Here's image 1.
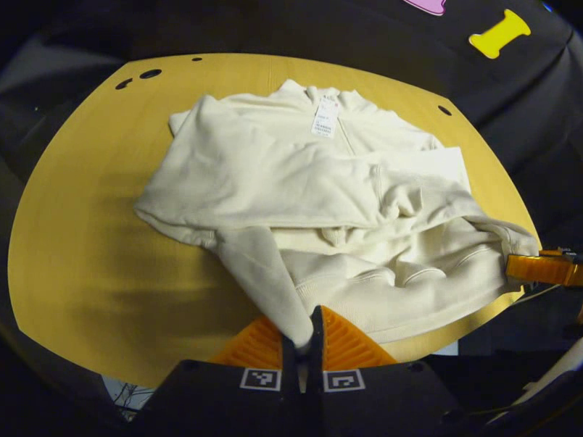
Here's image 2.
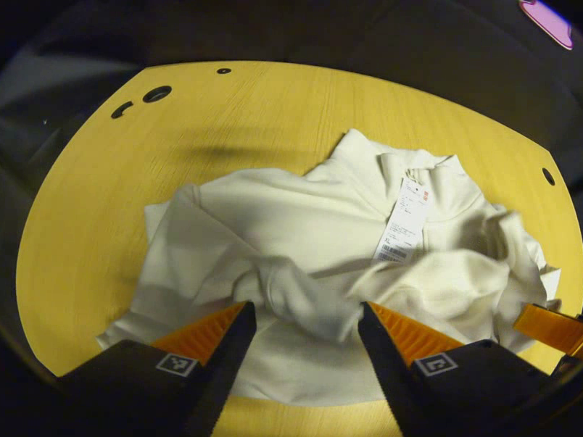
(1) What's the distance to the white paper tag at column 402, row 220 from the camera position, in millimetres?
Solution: 213
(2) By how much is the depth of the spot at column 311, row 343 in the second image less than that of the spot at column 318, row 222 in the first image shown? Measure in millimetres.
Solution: 73
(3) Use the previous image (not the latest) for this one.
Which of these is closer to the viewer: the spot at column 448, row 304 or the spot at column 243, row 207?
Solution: spot at column 448, row 304
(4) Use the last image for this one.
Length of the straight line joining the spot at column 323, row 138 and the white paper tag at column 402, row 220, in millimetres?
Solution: 144
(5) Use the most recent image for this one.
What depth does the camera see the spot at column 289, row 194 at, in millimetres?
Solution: 215
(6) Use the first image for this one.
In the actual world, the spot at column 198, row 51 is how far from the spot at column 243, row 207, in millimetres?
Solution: 544
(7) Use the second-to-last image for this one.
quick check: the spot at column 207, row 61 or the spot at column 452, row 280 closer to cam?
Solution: spot at column 452, row 280
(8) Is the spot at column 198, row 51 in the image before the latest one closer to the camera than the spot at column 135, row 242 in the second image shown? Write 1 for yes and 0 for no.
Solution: 0
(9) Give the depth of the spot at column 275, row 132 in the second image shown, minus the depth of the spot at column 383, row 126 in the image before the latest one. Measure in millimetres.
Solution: -127
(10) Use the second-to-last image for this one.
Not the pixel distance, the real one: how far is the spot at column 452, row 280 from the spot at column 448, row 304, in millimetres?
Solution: 30
